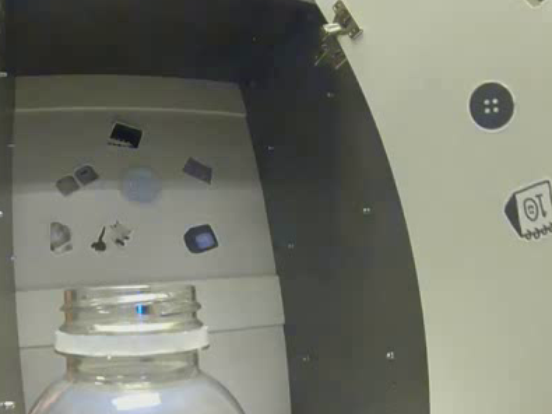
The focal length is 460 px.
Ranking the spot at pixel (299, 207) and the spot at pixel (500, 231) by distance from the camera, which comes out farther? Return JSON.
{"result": "spot at pixel (299, 207)"}

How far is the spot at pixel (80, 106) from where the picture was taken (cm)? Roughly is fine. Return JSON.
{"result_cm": 61}

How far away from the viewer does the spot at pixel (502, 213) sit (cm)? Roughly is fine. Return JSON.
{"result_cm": 30}

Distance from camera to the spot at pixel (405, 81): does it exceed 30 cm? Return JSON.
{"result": true}

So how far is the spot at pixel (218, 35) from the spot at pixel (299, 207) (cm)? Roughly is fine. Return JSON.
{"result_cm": 28}

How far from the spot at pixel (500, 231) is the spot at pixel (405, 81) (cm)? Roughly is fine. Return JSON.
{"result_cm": 17}

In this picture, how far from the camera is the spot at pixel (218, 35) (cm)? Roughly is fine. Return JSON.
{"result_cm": 56}

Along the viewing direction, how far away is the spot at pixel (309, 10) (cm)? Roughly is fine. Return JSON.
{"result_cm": 51}

